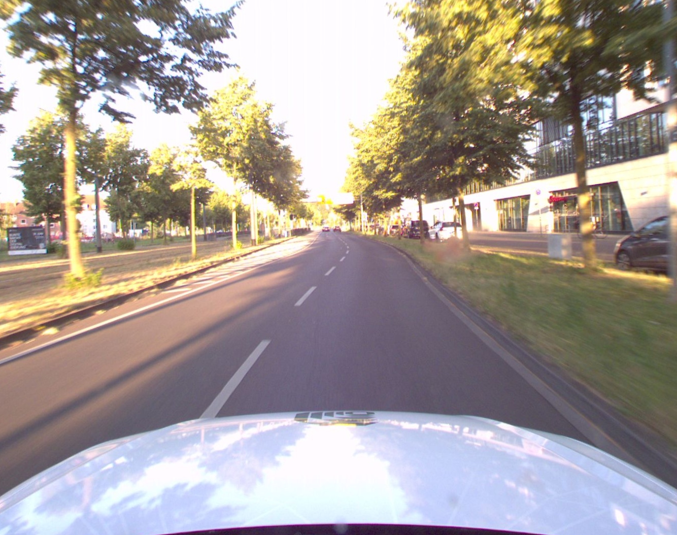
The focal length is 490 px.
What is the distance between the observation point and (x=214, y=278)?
14362 millimetres

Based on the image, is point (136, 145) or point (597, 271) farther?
point (136, 145)

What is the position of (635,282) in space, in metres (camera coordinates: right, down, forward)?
(5.37, 0.24, 9.13)

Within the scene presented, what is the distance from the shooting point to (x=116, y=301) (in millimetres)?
10017

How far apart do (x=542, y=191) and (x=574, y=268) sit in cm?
3637

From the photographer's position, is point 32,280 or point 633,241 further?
point 32,280

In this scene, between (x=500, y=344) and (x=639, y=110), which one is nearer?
(x=500, y=344)

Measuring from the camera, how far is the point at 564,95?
36.6 ft

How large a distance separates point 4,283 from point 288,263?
9.25m

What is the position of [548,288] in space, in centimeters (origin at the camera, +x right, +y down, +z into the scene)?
(377, 34, 903)

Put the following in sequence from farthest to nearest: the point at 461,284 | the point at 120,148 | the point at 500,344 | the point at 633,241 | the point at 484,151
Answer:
the point at 120,148, the point at 484,151, the point at 633,241, the point at 461,284, the point at 500,344

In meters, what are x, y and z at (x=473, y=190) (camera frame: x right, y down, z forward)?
(17.46, -10.08, 63.98)

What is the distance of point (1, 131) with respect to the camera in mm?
22325

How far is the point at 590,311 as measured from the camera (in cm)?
650

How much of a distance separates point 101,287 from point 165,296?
1690mm

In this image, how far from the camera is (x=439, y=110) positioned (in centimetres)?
995

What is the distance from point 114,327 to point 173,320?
2.82ft

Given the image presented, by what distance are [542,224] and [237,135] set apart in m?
28.5

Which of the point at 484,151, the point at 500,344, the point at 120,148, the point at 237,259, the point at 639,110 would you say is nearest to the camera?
the point at 500,344

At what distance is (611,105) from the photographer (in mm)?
12914

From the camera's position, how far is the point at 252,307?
9.21 meters

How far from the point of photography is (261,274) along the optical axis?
15370mm

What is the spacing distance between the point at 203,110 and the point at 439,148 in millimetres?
12738
